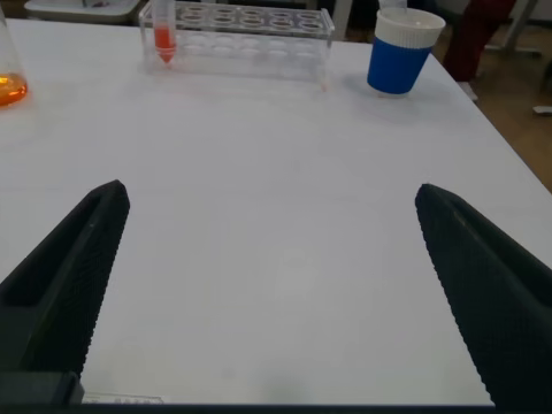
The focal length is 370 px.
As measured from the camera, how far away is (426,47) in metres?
0.452

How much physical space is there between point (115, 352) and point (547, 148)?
222.4 centimetres

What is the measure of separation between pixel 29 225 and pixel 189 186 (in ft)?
0.441

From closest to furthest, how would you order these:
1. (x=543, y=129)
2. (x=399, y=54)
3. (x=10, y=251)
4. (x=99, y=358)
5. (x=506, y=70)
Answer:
(x=99, y=358) → (x=10, y=251) → (x=399, y=54) → (x=543, y=129) → (x=506, y=70)

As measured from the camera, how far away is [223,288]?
0.264 m

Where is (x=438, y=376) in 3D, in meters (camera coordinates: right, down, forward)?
(0.100, 0.105, 0.237)

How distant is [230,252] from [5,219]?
18.6 cm

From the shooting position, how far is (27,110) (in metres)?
0.399

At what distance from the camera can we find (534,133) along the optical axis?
200.2cm

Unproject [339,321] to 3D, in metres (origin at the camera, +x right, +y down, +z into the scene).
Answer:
(0.043, 0.078, 0.256)

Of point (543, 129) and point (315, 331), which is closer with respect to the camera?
point (315, 331)

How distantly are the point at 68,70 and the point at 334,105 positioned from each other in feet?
1.161

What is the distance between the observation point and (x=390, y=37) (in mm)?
447

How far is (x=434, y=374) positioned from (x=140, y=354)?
0.182 m

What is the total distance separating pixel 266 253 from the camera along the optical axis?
291 mm

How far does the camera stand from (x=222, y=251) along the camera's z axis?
28.7 centimetres

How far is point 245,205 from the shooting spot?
0.328m

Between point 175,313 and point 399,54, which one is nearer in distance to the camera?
point 175,313

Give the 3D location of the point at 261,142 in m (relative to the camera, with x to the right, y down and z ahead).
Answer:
(-0.016, -0.069, 0.401)

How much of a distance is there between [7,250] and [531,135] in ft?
7.591

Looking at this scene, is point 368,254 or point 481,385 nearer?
point 481,385

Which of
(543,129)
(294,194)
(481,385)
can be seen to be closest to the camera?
(481,385)

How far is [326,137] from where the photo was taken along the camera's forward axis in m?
0.421
